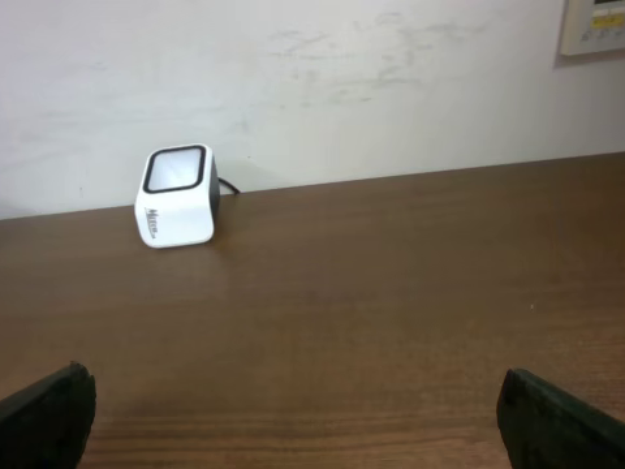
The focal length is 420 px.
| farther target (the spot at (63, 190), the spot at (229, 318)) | the spot at (63, 190) |
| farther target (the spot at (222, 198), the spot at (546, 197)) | the spot at (222, 198) |
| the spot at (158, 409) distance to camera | 30 cm |
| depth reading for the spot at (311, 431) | 28 cm |
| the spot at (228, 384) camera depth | 32 cm |
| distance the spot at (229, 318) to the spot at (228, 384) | 8 cm |
